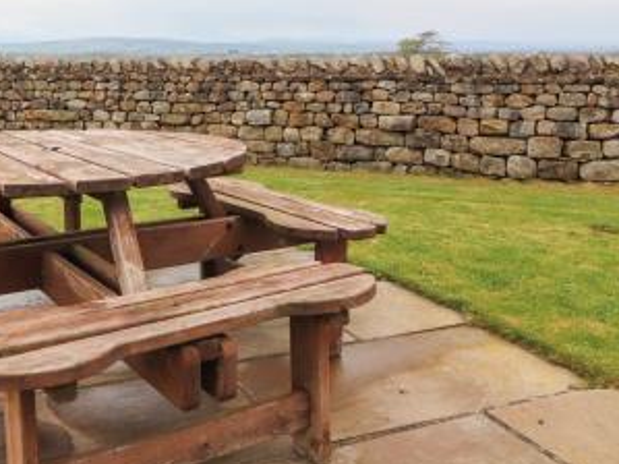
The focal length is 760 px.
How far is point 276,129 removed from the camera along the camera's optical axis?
10.5 meters

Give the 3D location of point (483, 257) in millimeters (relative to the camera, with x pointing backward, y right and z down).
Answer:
(-5365, 1126, 154)

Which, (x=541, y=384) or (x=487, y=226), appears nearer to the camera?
(x=541, y=384)

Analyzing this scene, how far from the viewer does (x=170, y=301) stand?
2.35 m

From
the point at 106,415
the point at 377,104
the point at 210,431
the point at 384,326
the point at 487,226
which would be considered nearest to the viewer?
the point at 210,431

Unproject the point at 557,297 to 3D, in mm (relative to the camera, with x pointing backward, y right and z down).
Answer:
(-4561, 1346, 343)

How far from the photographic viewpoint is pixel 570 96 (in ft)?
30.9

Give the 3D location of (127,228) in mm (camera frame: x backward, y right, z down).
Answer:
(-2950, -724, -12)

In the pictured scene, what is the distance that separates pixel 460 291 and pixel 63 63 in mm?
8886

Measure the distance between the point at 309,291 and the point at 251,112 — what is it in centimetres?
835

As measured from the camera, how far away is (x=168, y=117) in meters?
10.9

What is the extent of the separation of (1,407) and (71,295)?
50 centimetres

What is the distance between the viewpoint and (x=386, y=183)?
9.00 meters

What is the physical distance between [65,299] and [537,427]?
1.86 metres

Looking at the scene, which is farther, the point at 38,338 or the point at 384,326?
the point at 384,326

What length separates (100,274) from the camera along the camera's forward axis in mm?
3107

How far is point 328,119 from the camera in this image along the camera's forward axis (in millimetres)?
10285

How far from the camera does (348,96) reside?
10.2 meters

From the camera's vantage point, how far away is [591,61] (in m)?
9.29

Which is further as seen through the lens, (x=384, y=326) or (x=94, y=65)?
(x=94, y=65)

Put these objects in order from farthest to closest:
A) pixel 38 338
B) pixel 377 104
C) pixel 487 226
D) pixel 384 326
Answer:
pixel 377 104
pixel 487 226
pixel 384 326
pixel 38 338

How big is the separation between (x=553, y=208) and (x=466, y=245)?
2223 millimetres

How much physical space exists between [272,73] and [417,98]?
197 centimetres
